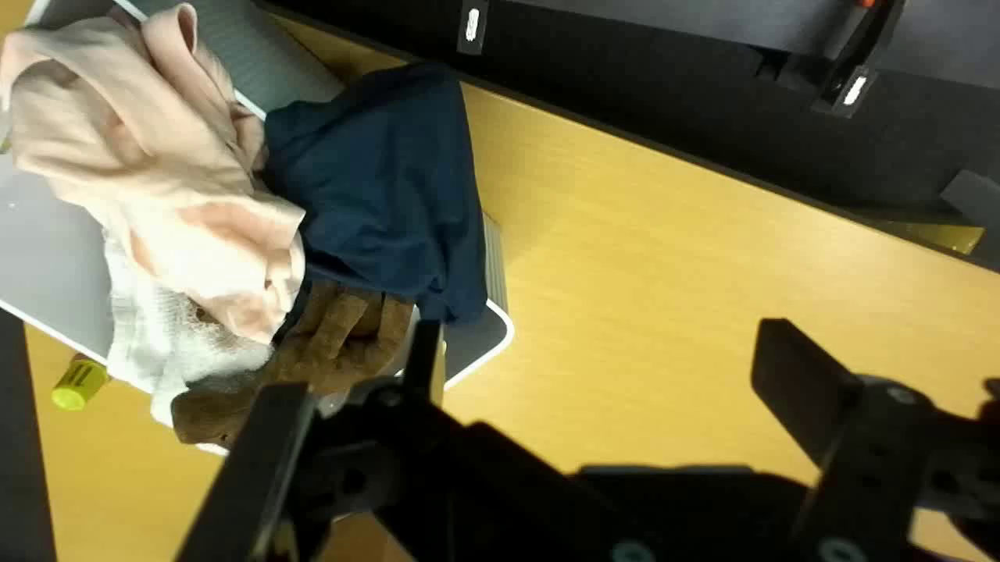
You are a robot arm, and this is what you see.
1. For someone standing in front of the camera and facing it, is the brown plush toy to their right or left?
right
2. Is the brown plush toy's pixel x-coordinate greater than half the image width?
no
